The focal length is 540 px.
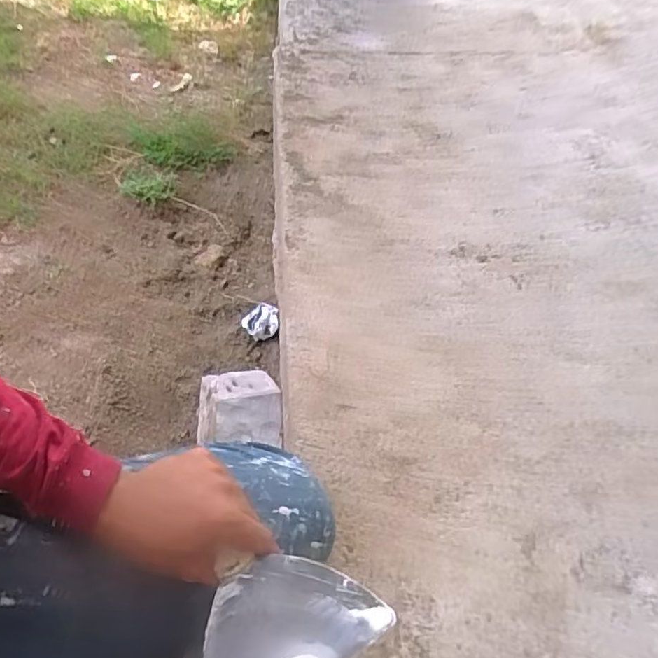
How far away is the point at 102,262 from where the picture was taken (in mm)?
966

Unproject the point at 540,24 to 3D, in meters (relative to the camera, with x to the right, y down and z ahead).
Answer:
(0.538, -0.794, 1.490)

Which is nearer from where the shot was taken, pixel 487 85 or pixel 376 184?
pixel 376 184

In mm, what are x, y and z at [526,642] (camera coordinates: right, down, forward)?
(191, 311, 573)

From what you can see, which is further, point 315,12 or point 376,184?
point 315,12

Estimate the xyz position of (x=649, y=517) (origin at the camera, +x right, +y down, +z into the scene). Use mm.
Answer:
(358, 214, 675)

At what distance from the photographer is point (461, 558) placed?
612 mm

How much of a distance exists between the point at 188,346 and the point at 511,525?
0.526m

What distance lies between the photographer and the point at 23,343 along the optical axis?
0.867 meters

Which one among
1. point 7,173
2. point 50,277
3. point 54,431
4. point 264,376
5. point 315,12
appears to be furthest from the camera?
point 315,12

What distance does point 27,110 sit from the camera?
3.965ft

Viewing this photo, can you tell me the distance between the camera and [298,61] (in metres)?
1.175

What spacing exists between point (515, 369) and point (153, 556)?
0.545 meters

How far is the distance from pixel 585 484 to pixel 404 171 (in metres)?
0.596

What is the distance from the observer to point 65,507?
0.388m

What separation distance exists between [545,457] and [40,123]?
4.052ft

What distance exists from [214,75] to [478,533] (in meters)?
1.353

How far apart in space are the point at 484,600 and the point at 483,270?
481 millimetres

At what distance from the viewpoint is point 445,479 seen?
26.09 inches

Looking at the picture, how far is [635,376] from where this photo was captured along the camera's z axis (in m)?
0.791

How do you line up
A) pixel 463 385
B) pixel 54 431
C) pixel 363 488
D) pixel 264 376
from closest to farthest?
pixel 54 431
pixel 363 488
pixel 463 385
pixel 264 376

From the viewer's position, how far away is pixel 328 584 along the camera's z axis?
1.351 ft

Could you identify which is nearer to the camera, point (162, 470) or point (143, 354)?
point (162, 470)
